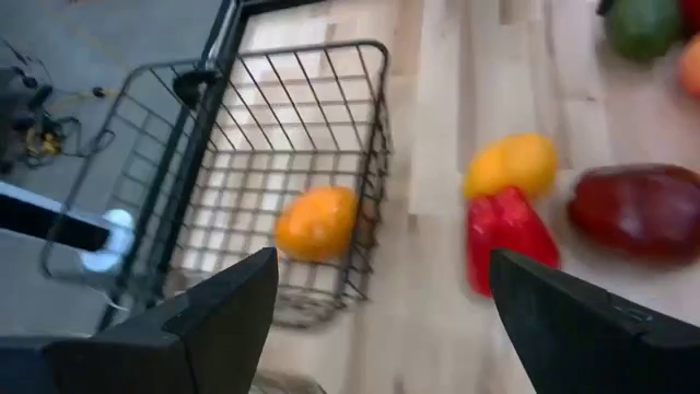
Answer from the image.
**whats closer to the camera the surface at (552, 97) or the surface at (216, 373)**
The surface at (216, 373).

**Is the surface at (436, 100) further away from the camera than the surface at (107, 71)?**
No.

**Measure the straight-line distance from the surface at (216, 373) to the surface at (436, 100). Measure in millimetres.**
Approximately 366 mm.

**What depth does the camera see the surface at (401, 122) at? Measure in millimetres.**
Approximately 387 mm.

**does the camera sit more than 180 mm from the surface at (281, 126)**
Yes.

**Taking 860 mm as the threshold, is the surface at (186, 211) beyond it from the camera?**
No.

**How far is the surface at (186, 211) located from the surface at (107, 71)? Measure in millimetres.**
Approximately 2414 mm.

